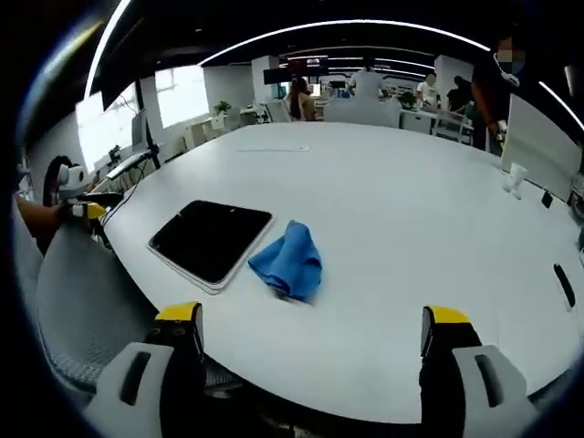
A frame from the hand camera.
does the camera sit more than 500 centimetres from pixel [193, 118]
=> no
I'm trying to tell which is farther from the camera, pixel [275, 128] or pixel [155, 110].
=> pixel [155, 110]
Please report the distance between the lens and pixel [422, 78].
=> 295 centimetres
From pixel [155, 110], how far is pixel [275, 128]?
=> 369 centimetres
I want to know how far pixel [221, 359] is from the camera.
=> 14 centimetres
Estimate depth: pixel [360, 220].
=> 31 centimetres
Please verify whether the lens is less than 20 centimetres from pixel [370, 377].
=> yes
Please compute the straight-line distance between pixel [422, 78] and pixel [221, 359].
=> 546 centimetres
